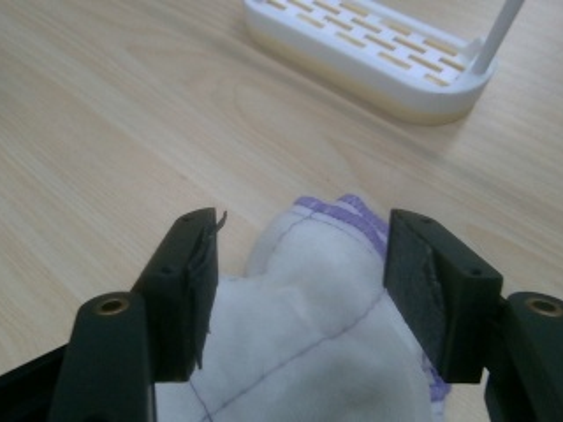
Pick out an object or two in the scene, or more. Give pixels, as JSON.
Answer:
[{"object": "cloth", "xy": [308, 298]}]

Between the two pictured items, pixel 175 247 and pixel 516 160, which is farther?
pixel 516 160

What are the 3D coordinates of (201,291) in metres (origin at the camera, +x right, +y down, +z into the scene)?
(-0.017, 0.017, 0.080)

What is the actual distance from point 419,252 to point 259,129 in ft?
0.512

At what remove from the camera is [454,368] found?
0.075m

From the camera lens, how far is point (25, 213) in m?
0.199

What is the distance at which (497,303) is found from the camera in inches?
2.78

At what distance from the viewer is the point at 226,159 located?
214 mm

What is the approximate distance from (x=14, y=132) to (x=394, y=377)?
0.805 ft

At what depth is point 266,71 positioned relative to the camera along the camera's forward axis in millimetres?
247

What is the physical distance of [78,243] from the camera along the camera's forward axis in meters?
0.190

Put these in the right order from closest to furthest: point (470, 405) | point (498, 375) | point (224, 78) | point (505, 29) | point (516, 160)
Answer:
point (498, 375) → point (470, 405) → point (505, 29) → point (516, 160) → point (224, 78)

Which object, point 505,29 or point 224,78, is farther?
point 224,78

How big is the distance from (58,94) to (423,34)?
0.772ft

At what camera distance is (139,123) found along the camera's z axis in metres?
0.228

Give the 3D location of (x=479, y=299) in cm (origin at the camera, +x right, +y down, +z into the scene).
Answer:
(3.6, 1.6, 7.1)

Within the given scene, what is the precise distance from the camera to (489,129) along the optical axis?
223 mm

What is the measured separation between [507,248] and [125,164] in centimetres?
20.4
